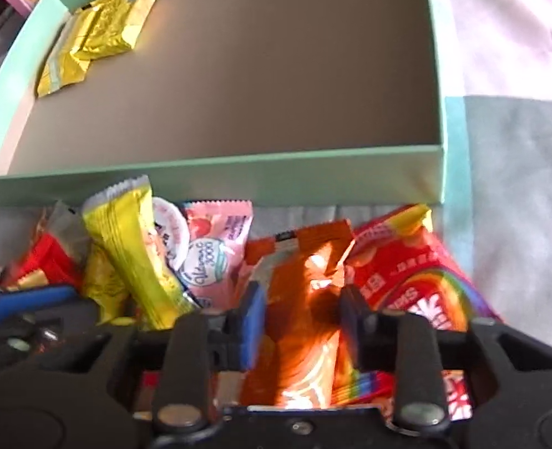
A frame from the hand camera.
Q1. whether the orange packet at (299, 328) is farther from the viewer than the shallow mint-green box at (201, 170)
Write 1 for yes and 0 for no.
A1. 0

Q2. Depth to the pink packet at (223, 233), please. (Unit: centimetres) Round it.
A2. 22

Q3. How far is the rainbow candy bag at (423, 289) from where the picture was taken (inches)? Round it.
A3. 6

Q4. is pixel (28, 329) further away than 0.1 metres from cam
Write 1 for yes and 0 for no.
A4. 1

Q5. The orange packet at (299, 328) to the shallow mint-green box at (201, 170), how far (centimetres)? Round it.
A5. 9

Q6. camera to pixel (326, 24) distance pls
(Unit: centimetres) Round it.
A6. 26

